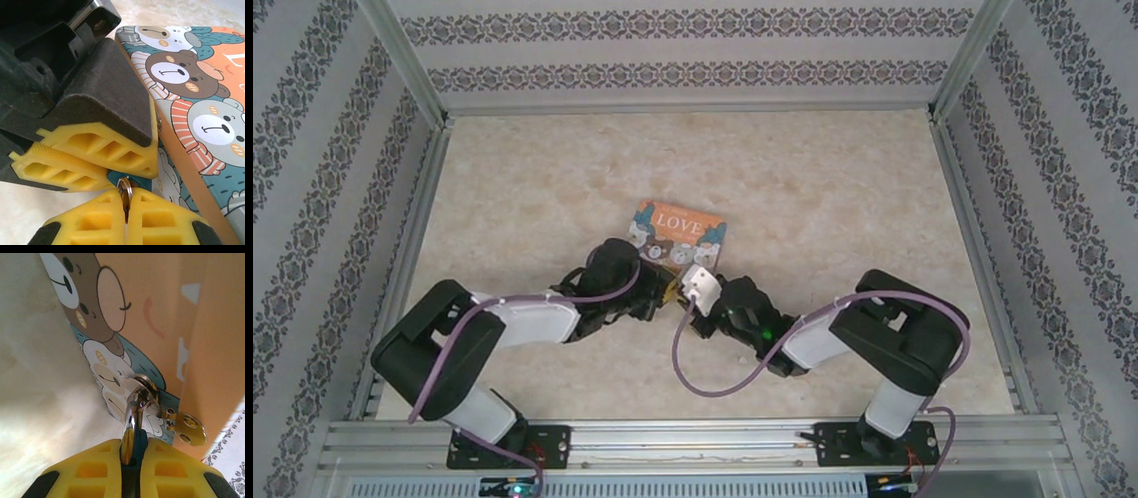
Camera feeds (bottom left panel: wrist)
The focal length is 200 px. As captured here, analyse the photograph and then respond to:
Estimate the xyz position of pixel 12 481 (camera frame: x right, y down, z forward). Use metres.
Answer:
(-0.061, 0.059, 0.111)

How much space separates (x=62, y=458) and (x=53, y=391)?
62 mm

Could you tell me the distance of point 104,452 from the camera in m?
0.08

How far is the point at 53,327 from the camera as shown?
0.273ft

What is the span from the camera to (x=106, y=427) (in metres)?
0.17

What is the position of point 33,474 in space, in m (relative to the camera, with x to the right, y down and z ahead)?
(-0.054, 0.060, 0.122)

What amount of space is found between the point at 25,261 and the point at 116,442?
0.07 meters

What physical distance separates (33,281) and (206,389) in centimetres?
6.6

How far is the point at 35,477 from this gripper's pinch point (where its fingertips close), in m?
0.07

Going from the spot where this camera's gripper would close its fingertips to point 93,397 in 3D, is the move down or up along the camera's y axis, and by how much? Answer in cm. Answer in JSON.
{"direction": "up", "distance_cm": 2.1}

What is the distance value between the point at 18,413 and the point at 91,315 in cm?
5.6

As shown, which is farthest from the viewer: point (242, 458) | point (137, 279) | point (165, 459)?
point (242, 458)

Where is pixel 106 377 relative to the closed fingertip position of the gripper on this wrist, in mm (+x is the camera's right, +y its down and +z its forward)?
(-12, -34, 10)

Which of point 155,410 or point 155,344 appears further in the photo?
point 155,410

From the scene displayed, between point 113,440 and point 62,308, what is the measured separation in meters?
0.06

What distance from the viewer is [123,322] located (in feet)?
0.20

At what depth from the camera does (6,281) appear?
6.3 cm

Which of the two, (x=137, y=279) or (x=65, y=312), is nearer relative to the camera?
(x=137, y=279)

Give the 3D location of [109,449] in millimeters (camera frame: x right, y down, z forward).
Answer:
(-5, 30, 80)

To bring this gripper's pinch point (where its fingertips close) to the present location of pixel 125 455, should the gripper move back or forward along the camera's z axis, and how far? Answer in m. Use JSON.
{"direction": "back", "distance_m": 0.019}

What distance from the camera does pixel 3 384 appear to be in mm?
79

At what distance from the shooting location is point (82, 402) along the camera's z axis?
124mm

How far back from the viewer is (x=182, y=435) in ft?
0.28

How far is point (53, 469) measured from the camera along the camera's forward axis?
65 millimetres

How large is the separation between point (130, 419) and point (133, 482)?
0.02 m

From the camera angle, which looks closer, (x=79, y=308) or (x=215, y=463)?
(x=79, y=308)

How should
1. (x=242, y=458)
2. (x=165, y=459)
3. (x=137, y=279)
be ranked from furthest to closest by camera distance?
(x=242, y=458) → (x=165, y=459) → (x=137, y=279)
